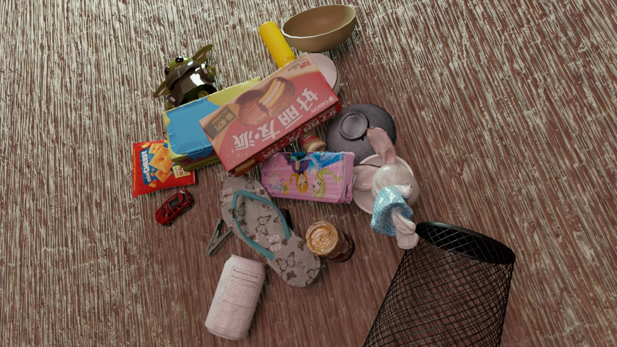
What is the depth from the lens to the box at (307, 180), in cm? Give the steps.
Opposite edges: (261, 174), (353, 178)
True size across the line of sight ≈ 16.3 cm
Size in the image = √((353 - 261)² + (178 - 174)²) = 92 px
Focal length ≈ 440 px
Distance from the camera = focal length · true size / size in the image = 440 · 16.3 / 92 = 78.0 cm
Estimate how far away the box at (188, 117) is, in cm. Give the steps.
Opposite edges: (162, 116), (260, 79)
True size across the line of sight ≈ 21.3 cm
Size in the image = √((260 - 162)² + (116 - 79)²) = 105 px
Distance from the camera = focal length · true size / size in the image = 440 · 21.3 / 105 = 89.3 cm
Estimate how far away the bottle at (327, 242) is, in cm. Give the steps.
Opposite edges: (308, 228), (351, 256)
True size across the line of sight ≈ 8.6 cm
Size in the image = √((351 - 308)² + (256 - 228)²) = 51 px
Distance from the camera = focal length · true size / size in the image = 440 · 8.6 / 51 = 74.2 cm
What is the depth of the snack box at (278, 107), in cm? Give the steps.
Opposite edges: (214, 151), (326, 79)
True size across the line of sight ≈ 24.1 cm
Size in the image = √((326 - 214)² + (151 - 79)²) = 133 px
Distance from the camera = focal length · true size / size in the image = 440 · 24.1 / 133 = 79.7 cm
